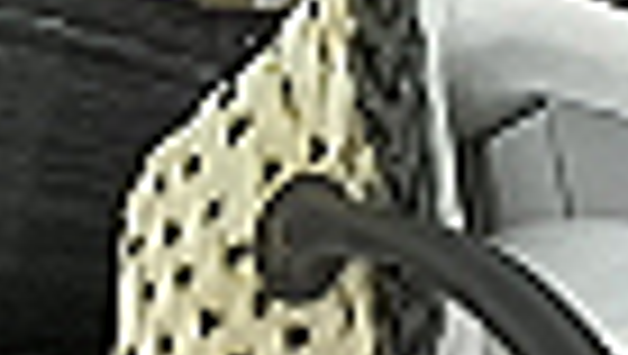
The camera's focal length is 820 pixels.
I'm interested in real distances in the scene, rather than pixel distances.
Question: What's the length of the vector from pixel <77, 304> to pixel <13, 59>? Round it.
Answer: 0.23 metres

Question: Depth to pixel <77, 304>, please. Round it.
Answer: 0.77 metres

Question: Find the depth of pixel <31, 250>. Round it.
Answer: 0.77 metres

